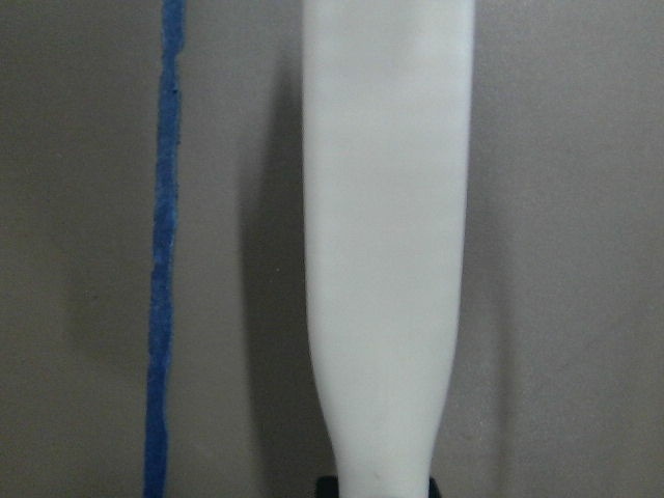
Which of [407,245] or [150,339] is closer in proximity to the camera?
[407,245]

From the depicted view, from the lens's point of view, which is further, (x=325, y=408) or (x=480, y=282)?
(x=480, y=282)

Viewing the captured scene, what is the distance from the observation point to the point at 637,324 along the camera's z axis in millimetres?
200

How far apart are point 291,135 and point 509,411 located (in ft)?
0.483

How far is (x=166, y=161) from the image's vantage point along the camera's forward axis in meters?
0.200

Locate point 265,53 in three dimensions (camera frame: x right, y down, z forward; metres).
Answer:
(-0.028, -0.080, 0.199)

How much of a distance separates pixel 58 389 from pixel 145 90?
13.1 centimetres

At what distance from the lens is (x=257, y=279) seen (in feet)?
0.659

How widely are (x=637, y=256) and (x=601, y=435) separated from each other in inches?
3.00

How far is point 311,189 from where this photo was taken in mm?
110

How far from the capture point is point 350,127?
0.105 metres

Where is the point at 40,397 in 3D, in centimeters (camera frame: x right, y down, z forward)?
(-12.4, 6.4, 20.3)

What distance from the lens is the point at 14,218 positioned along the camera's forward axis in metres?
0.201

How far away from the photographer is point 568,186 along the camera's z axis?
7.82 inches

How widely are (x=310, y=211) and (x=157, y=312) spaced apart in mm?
120

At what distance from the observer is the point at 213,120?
200mm

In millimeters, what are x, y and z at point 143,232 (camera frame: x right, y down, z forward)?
(-79, -6, 201)

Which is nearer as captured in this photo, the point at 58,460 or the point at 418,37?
the point at 418,37

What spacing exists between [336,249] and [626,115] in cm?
15.9

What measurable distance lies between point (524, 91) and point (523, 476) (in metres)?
0.161

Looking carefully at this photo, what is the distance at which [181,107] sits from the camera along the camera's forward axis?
20.0cm
